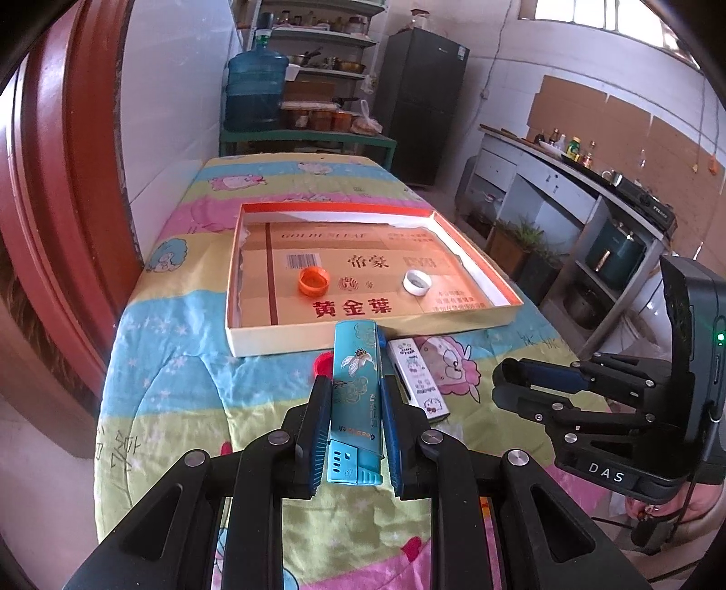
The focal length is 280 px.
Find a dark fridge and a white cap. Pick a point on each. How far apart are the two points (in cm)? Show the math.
Dark fridge: at (422, 100), depth ≈ 177.9 cm
White cap: at (417, 282), depth ≈ 31.5 cm
Gap in the image plane ≈ 175.2 cm
Depth gap = 177.9 − 31.5 = 146.4 cm
Distance = √(gap in the image plane² + depth gap²) = √(175.2² + 146.4²) = 228.3 cm
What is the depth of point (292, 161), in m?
0.643
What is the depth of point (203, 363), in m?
0.195
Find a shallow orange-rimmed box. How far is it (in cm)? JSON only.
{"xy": [281, 341], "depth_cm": 20.5}
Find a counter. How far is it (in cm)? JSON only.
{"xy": [567, 182], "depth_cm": 90.6}
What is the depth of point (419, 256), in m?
0.355
